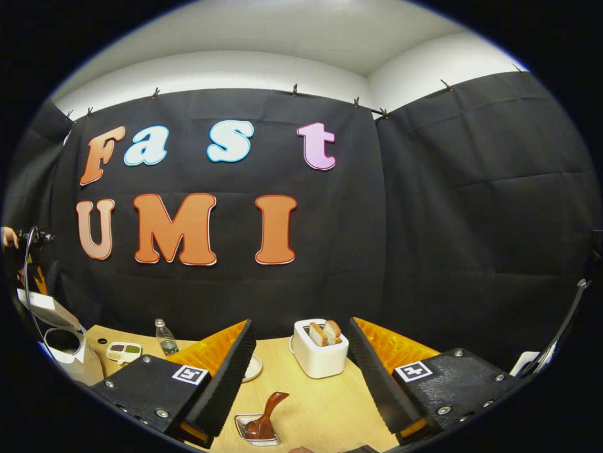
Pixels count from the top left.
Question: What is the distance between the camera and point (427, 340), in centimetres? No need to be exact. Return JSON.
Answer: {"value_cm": 63}

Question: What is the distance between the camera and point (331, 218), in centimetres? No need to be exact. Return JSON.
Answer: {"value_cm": 89}

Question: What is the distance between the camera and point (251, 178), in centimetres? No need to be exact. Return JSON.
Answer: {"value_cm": 78}

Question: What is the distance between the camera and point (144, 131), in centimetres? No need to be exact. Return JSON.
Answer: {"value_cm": 63}

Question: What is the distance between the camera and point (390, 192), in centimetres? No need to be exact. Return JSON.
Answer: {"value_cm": 101}

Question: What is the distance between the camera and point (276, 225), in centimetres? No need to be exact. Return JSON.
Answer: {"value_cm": 81}

